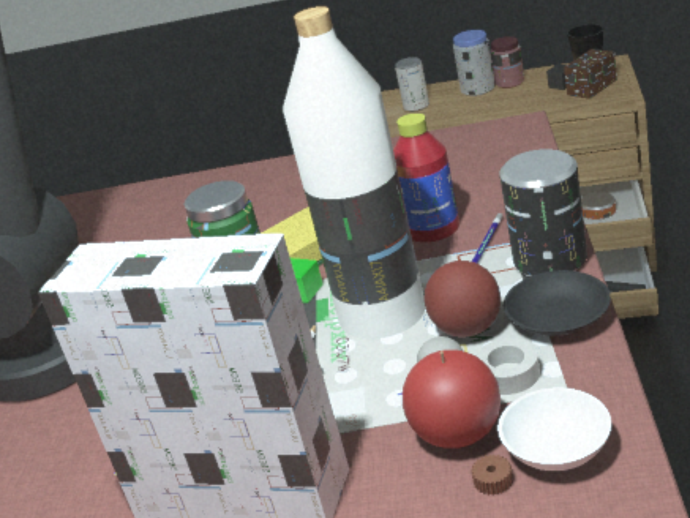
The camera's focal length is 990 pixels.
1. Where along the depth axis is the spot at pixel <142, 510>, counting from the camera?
approx. 79.8 cm
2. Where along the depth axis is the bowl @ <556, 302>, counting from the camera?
approx. 92.9 cm
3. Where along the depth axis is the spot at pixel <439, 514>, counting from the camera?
approx. 74.4 cm
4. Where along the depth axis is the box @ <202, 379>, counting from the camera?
approx. 70.1 cm
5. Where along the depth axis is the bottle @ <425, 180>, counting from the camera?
approx. 104.2 cm
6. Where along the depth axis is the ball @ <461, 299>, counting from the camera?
approx. 87.7 cm
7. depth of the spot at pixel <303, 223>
approx. 110.6 cm
